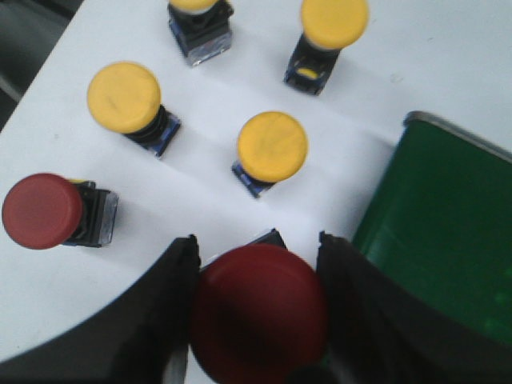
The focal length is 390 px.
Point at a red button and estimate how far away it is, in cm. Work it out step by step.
Pixel: (42, 210)
Edges: (24, 245), (59, 176)
Span in pixels = √((59 - 24)² + (245 - 176)²) = 77 px
Real span ≈ 3.7 cm
Distance from the camera = focal length × real span / span in pixels = 390 × 3.7 / 77 = 18.7 cm
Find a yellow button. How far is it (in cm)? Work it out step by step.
Pixel: (273, 139)
Edges: (272, 111), (272, 182)
Span in pixels = 182 - 111 = 71 px
Real span ≈ 3.8 cm
Distance from the camera = focal length × real span / span in pixels = 390 × 3.8 / 71 = 20.9 cm
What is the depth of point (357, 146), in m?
0.29
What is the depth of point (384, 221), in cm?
21.1
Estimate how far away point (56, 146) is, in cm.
27.7
